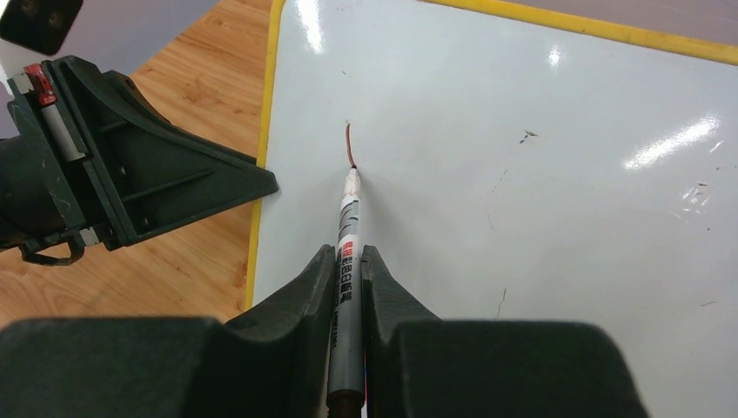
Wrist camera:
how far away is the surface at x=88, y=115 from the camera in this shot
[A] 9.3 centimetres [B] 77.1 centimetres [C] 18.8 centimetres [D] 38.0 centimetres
C
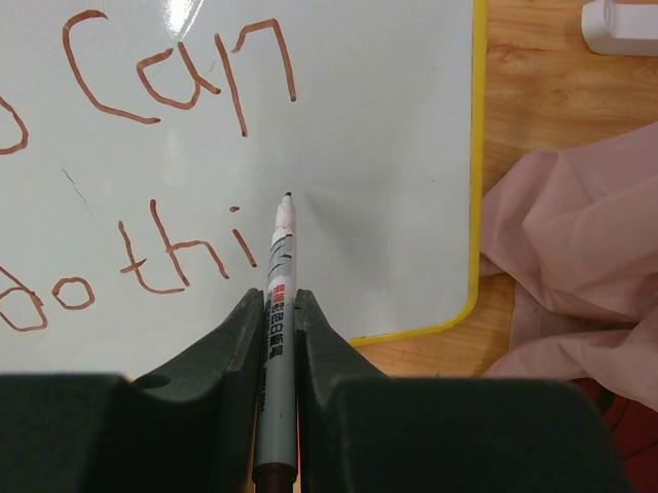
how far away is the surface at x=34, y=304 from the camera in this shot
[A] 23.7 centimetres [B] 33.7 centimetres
A
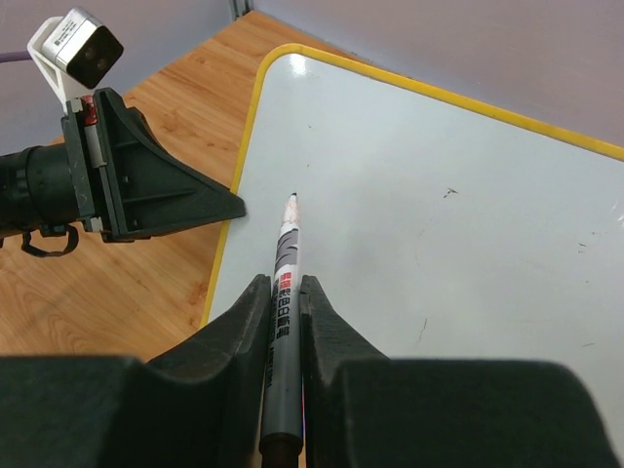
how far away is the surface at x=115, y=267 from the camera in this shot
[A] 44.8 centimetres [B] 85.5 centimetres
A
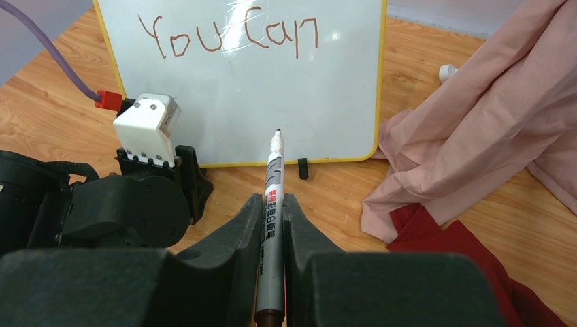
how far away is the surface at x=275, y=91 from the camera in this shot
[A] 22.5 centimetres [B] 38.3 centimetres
B
